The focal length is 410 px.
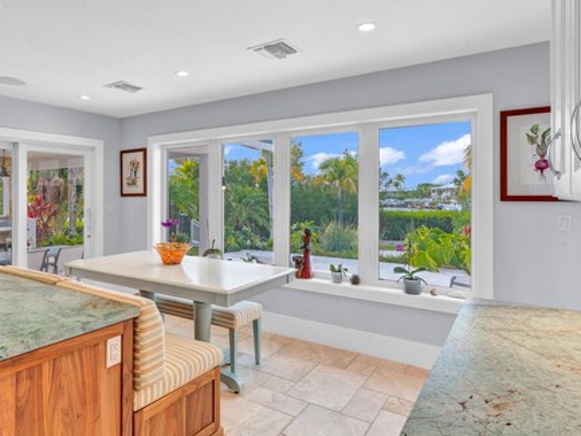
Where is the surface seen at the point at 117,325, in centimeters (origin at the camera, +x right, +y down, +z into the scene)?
(-67, 41, 152)

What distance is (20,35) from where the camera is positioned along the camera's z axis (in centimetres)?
231

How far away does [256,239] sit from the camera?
4.23 metres

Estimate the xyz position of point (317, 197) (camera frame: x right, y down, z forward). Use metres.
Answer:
(0.23, -0.19, 3.85)

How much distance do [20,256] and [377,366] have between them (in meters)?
3.70

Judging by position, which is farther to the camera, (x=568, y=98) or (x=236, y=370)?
(x=236, y=370)

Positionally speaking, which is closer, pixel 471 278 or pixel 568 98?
pixel 568 98

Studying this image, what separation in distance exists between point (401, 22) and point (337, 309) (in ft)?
7.60

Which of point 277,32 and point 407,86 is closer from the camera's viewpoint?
point 277,32

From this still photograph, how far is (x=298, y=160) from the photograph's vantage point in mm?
3935

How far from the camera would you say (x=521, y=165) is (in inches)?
116

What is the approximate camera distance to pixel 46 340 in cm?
123

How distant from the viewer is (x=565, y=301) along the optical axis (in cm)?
290

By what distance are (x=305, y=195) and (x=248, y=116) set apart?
98cm

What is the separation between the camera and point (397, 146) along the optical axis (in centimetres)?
351

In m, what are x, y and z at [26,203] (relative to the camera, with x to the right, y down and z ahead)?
(-2.87, -0.16, 4.08)

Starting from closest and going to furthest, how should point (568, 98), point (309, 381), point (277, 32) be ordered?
point (568, 98)
point (277, 32)
point (309, 381)

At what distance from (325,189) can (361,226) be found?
474 mm

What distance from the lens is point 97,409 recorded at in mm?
1466

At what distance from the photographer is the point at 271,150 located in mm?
4083

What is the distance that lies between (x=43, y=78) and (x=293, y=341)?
126 inches

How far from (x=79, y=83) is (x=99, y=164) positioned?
152 cm

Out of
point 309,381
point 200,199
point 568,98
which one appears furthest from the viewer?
point 200,199
